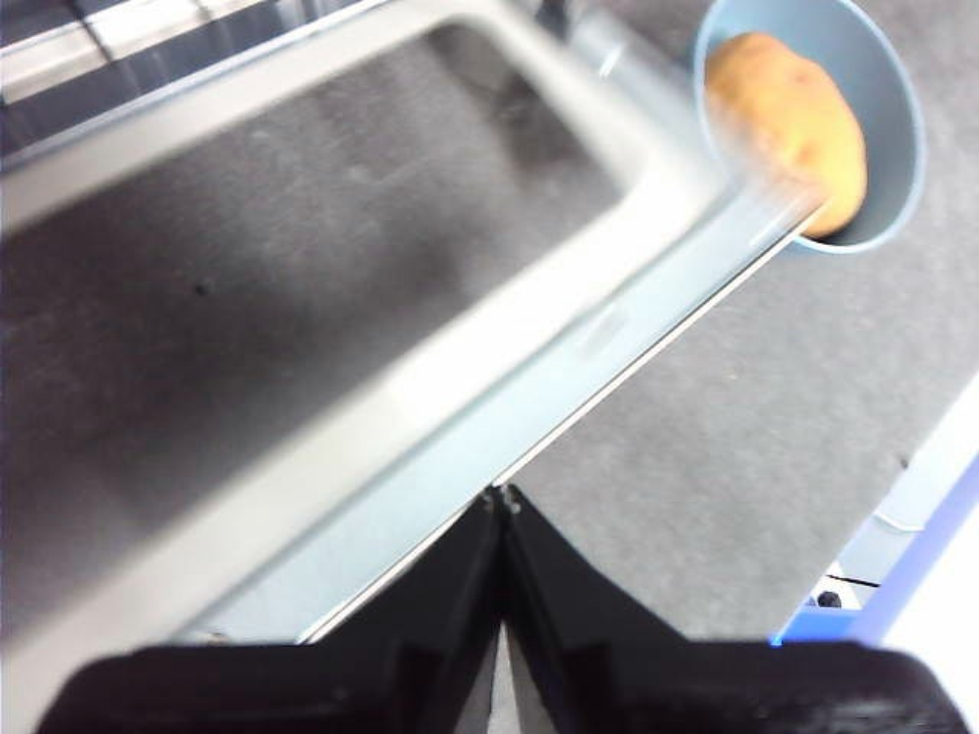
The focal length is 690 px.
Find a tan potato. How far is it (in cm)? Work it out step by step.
Location: (800, 121)
Edge pixels: (734, 37), (855, 210)
Span in the image = √((855 − 734)² + (210 − 37)²) = 211 px
Real span ≈ 8.8 cm
Depth = focal length × real span / span in the image = 690 × 8.8 / 211 = 28.8 cm
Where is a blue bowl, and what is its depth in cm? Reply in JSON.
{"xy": [828, 31], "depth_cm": 31.4}
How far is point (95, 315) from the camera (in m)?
0.23
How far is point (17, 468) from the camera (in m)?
0.21
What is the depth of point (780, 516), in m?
0.32
